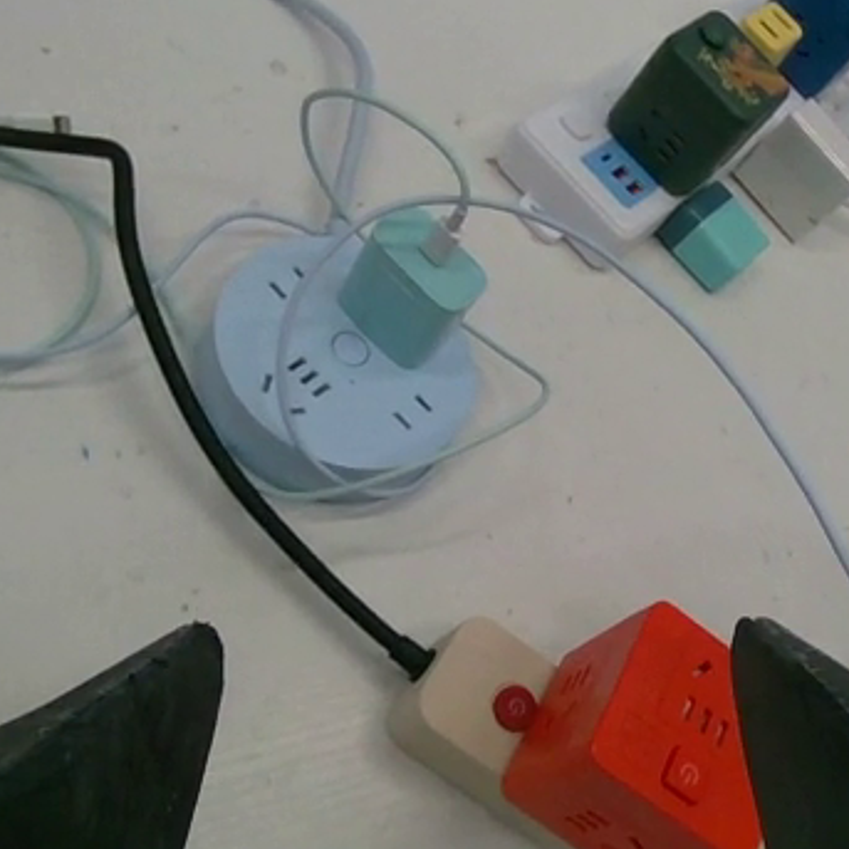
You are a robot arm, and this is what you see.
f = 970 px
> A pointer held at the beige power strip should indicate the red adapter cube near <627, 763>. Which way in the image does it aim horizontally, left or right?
right
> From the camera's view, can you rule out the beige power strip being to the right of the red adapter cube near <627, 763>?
yes
